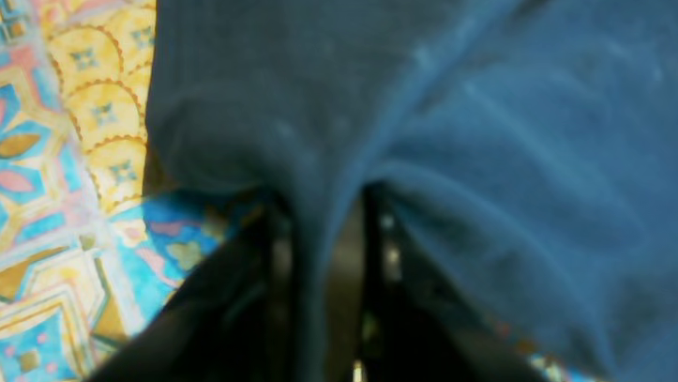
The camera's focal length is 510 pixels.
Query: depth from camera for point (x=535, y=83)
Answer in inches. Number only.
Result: 8.6
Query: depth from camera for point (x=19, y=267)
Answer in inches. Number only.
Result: 8.4
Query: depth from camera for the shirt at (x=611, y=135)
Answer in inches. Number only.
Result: 9.0
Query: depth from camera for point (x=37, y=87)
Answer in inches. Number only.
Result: 9.2
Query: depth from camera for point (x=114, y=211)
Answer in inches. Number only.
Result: 8.8
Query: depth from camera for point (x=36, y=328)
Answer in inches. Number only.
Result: 8.1
